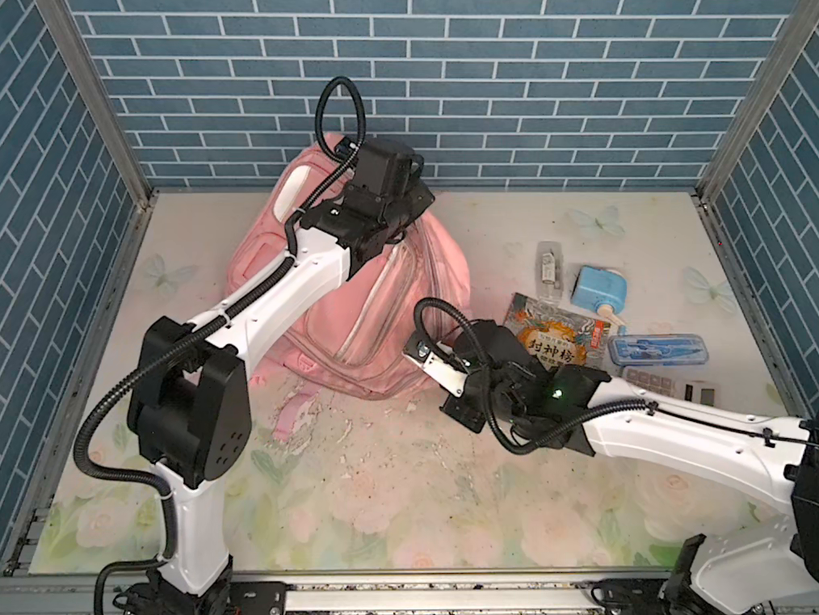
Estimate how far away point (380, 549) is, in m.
0.806
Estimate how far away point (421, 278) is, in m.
0.881
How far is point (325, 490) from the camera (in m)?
0.855
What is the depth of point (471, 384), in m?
0.725
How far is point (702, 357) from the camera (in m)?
0.985
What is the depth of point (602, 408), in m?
0.550
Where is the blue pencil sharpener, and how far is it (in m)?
(594, 287), 1.025 m
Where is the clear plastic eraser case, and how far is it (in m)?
(551, 254), 1.116 m
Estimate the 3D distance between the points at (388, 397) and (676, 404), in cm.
44.3
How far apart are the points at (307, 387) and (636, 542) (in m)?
0.524
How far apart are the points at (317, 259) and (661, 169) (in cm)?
91.5
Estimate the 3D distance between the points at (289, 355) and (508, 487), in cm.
39.0
